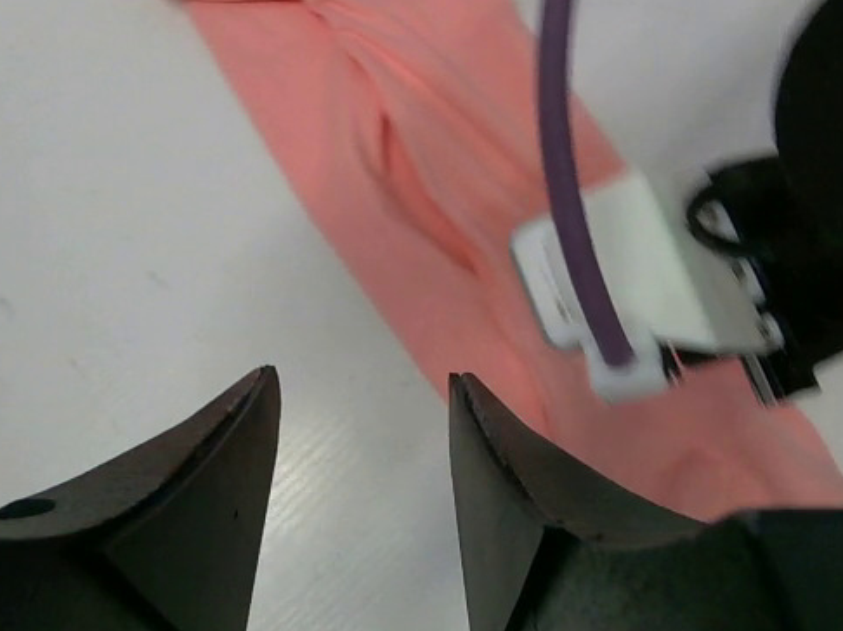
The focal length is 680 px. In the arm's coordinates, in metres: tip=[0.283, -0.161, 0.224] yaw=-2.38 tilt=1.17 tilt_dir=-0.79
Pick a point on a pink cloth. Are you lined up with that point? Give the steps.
Pink cloth: at (349, 4)
Spot straight below the gripper: (395, 454)
Gap right in the picture ≈ -0.030 m
Gap up in the picture ≈ 0.268 m
Picture right, in the arm's axes = (cos(yaw), sin(yaw)) = (cos(-2.38), sin(-2.38)) = (-0.724, -0.690)
Picture up, in the arm's axes = (-sin(yaw), cos(yaw)) = (0.690, -0.724)
Move = gap right × picture right + gap up × picture up = -0.030 × (-0.724, -0.690) + 0.268 × (0.690, -0.724) = (0.207, -0.173) m
New position = tip + move = (0.283, -0.161) + (0.207, -0.173) = (0.490, -0.334) m
Length of the move = √(0.207² + (-0.173)²) = 0.270 m
Lined up (within 0.02 m)? 0.270 ≥ 0.02, so no
